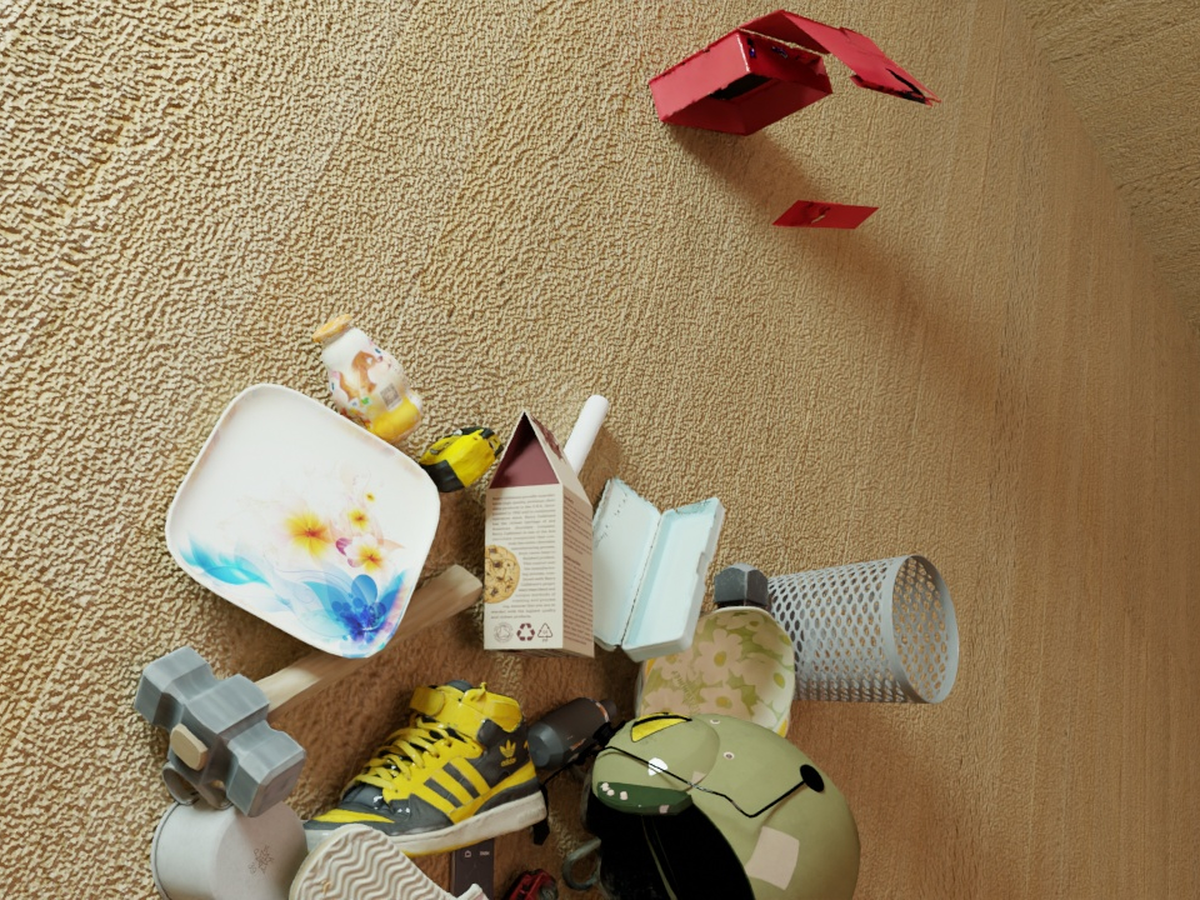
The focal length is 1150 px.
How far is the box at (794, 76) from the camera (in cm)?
129.8
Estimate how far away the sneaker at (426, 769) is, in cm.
87.7
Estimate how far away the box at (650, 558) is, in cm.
109.9
